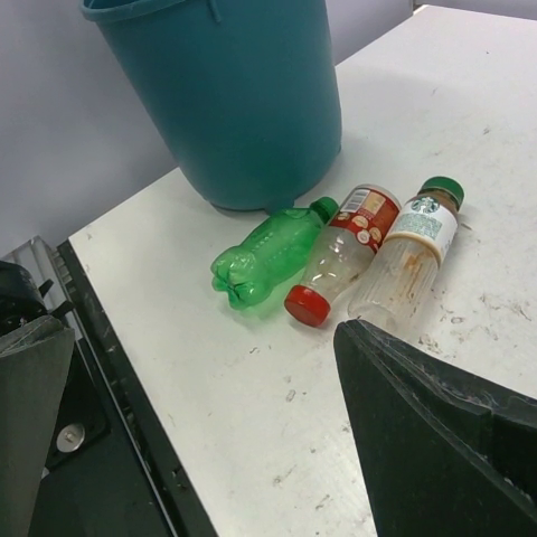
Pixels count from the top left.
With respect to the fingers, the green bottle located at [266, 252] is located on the right.
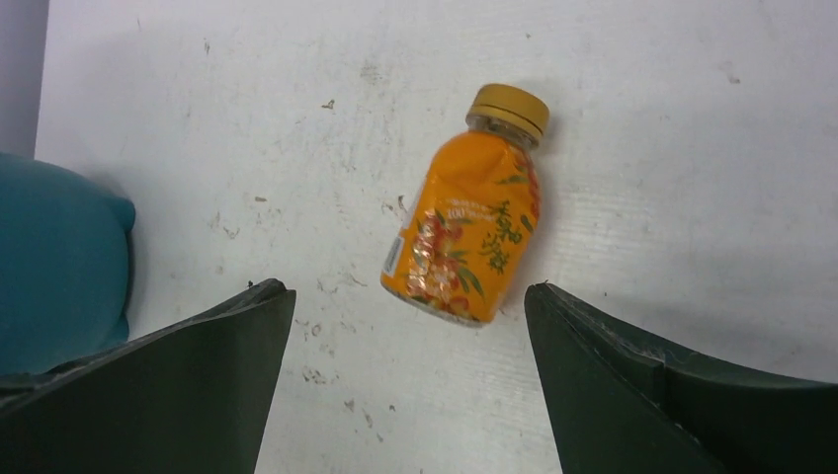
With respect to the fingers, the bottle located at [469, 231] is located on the right.
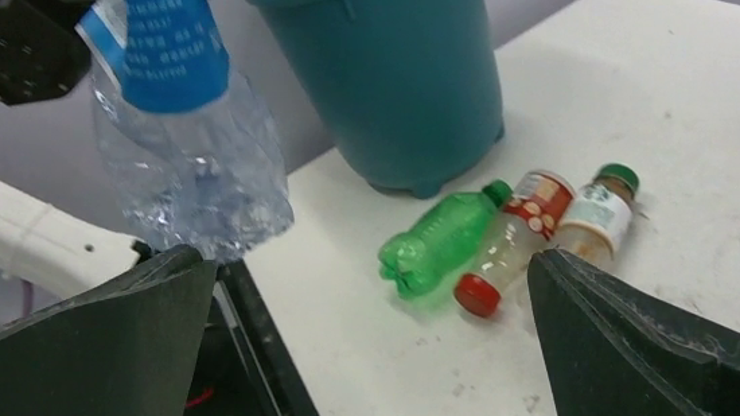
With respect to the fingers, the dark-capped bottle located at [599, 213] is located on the right.
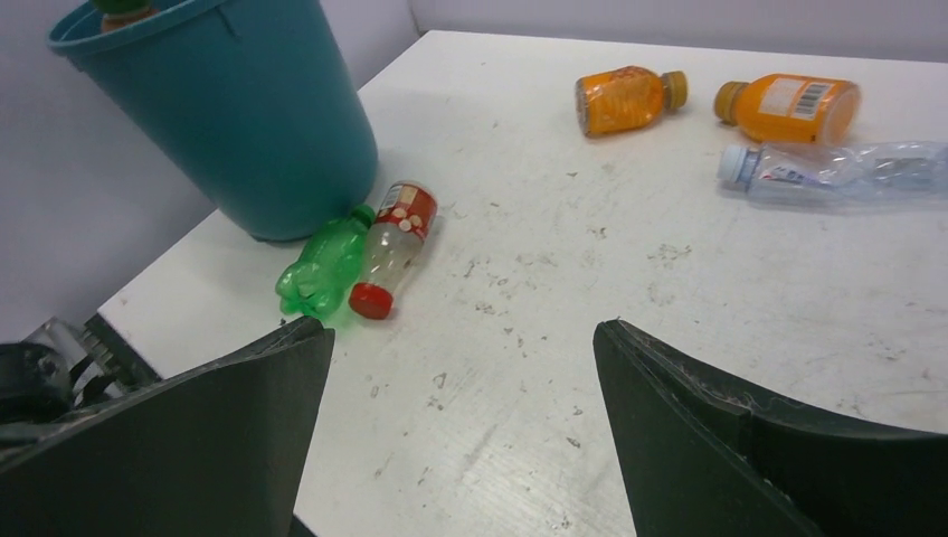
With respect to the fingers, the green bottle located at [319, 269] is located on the left.
